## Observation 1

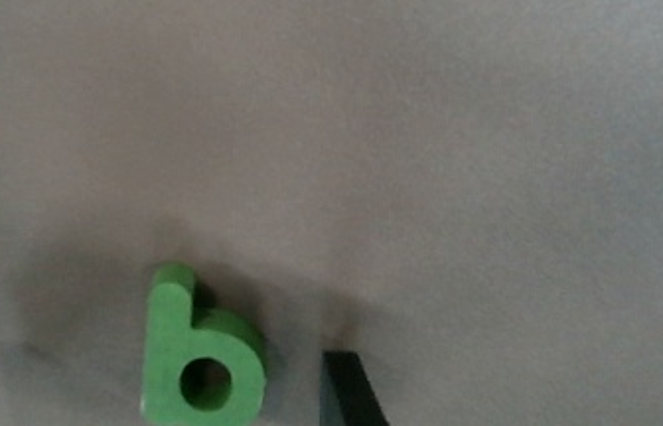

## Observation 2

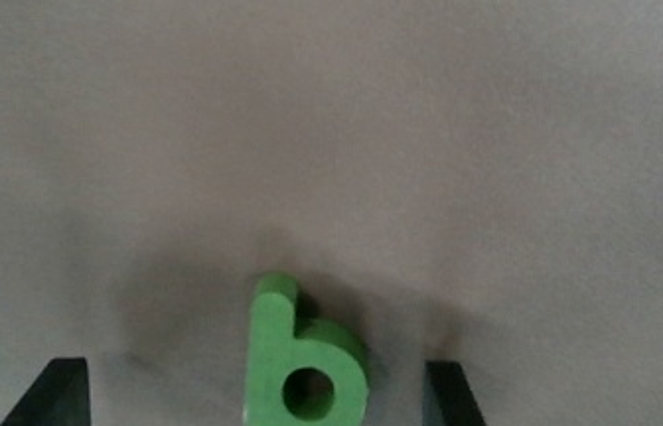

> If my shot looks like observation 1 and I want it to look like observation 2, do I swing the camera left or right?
left
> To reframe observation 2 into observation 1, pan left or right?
right
